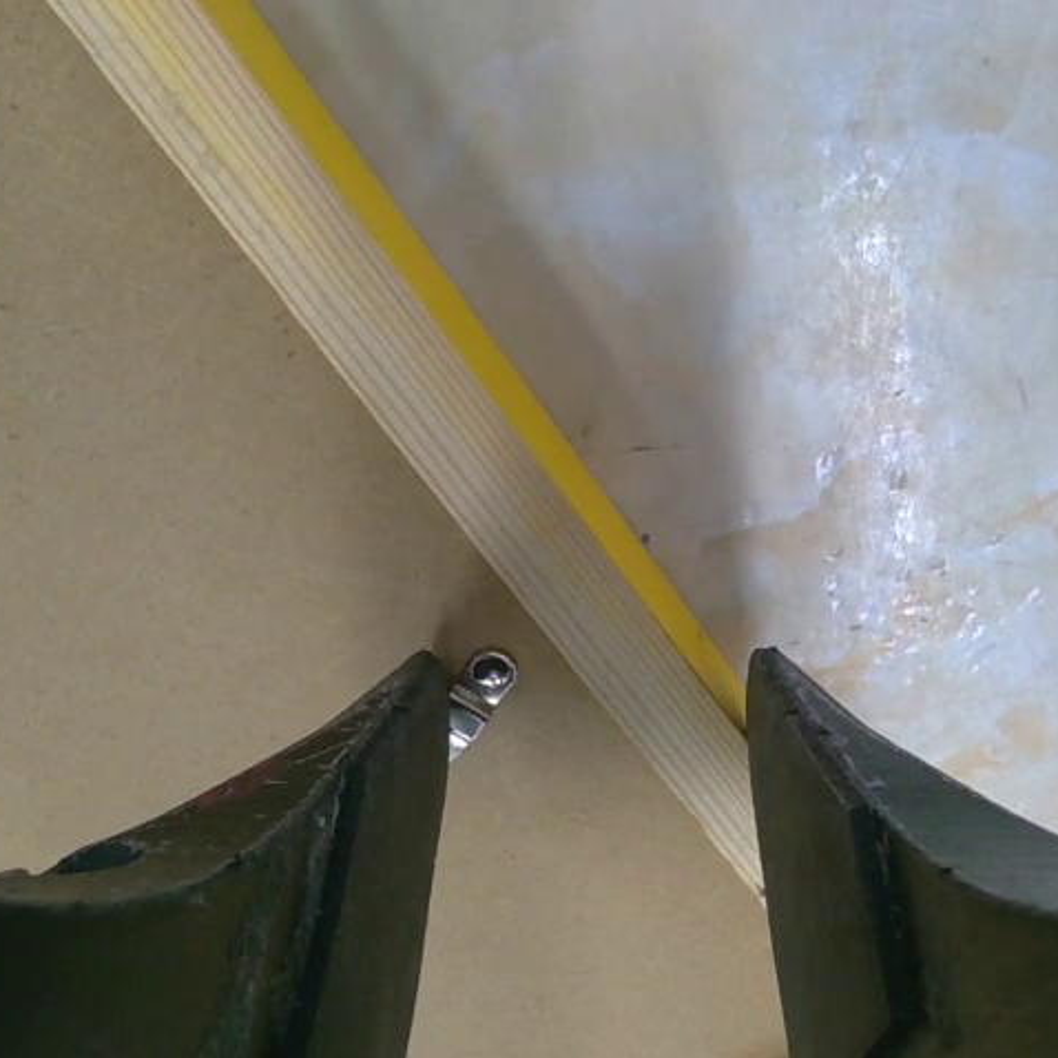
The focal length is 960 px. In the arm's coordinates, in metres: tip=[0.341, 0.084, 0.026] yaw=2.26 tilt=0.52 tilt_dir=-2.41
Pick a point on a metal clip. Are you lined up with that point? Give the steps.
Metal clip: pixel (490, 673)
Going straight down, the gripper lands at: (600, 655)
Error right in the picture ≈ -0.019 m
Error up in the picture ≈ -0.007 m
Picture right, in the arm's axes = (cos(yaw), sin(yaw)) = (cos(2.26), sin(2.26)) = (-0.636, 0.772)
Picture up, in the arm's axes = (-sin(yaw), cos(yaw)) = (-0.772, -0.636)
Move = error right × picture right + error up × picture up = -0.019 × (-0.636, 0.772) + (-0.007) × (-0.772, -0.636) = (0.017, -0.010) m
New position = tip + move = (0.341, 0.084) + (0.017, -0.010) = (0.358, 0.074) m
Length of the move = √(0.017² + (-0.010)²) = 0.01972 m
Lined up (within 0.02 m)? 0.01972 < 0.02, so yes
